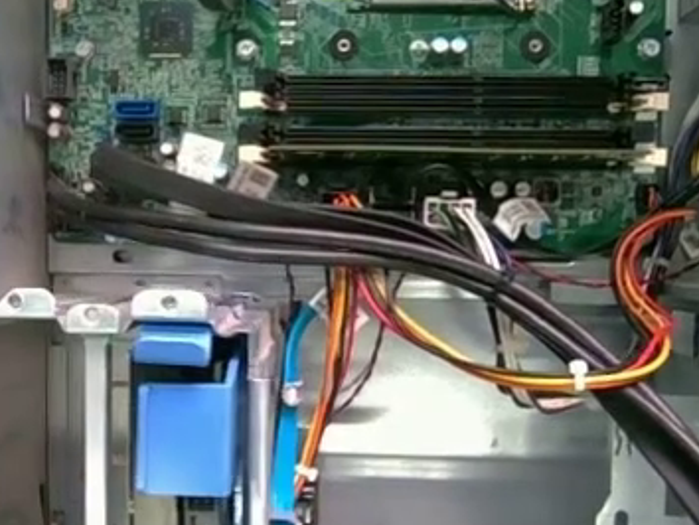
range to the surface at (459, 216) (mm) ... 288
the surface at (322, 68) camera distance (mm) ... 316
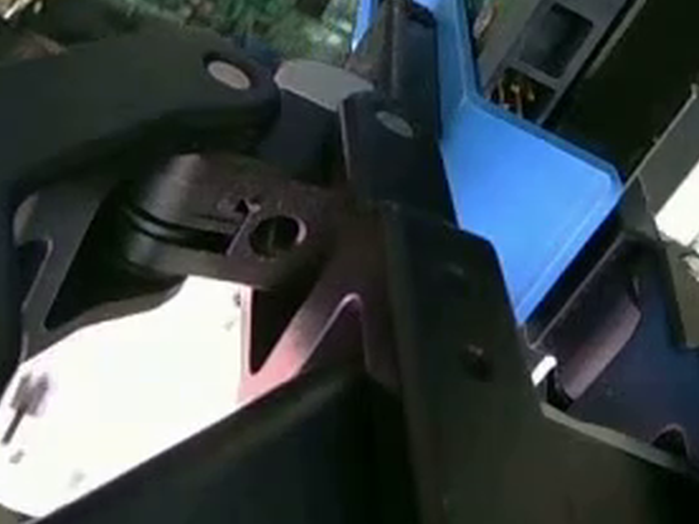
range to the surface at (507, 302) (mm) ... 92
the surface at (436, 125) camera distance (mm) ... 126
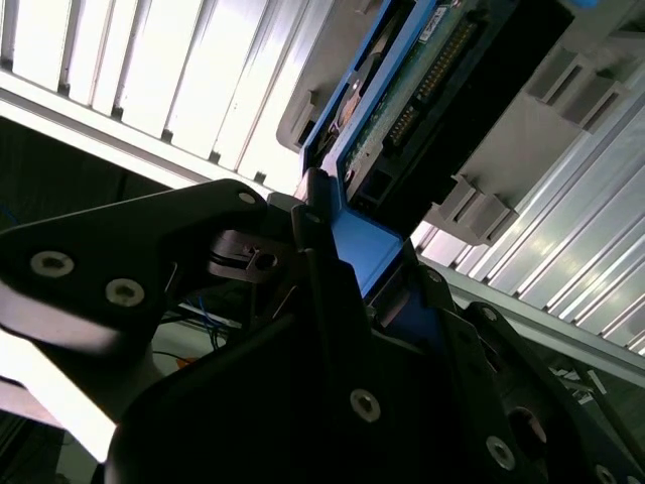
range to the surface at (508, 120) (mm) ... 304
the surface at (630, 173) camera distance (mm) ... 332
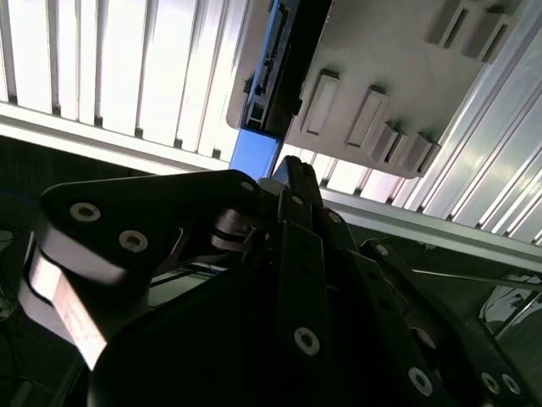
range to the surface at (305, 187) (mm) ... 140
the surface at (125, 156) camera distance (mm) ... 347
